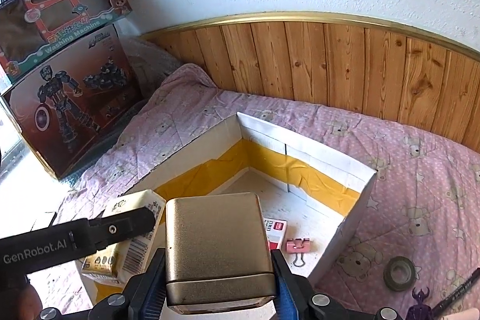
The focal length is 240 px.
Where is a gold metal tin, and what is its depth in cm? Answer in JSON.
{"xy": [218, 247], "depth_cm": 9.9}
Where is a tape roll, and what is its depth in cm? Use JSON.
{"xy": [399, 273], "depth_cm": 23.4}
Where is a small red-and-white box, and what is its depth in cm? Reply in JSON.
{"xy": [275, 234], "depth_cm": 31.5}
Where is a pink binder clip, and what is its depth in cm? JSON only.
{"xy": [298, 247], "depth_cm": 30.2}
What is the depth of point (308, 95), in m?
0.53
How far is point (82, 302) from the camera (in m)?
0.33
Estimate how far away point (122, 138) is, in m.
0.62
